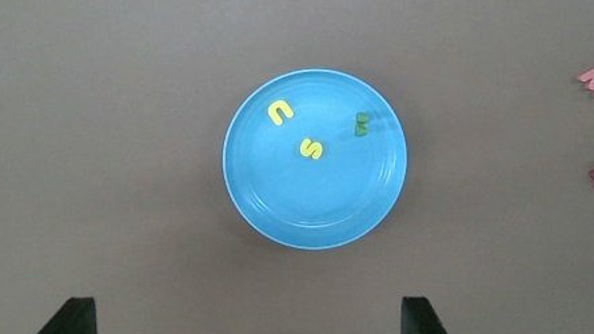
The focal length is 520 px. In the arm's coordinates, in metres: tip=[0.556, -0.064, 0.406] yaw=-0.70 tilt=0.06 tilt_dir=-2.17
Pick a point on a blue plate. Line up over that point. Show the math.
Blue plate: at (315, 177)
Going straight down, the gripper lands at: (271, 115)
Error right in the image: about 0.047 m
Error up in the image: about -0.070 m
Image right, in the arm's axes = (cos(yaw), sin(yaw)) = (cos(-0.70), sin(-0.70)) = (0.765, -0.644)
Image up, in the arm's axes = (-sin(yaw), cos(yaw)) = (0.644, 0.765)
Move = error right * image right + error up * image up = 0.047 * (0.765, -0.644) + (-0.070) * (0.644, 0.765) = (-0.009, -0.084) m
New position = tip + move = (0.556, -0.064) + (-0.009, -0.084) = (0.547, -0.148) m
Length of the move = sqrt((-0.009)^2 + (-0.084)^2) = 0.084 m
Lined up before moving (within 0.02 m)? 0.084 >= 0.02, so no
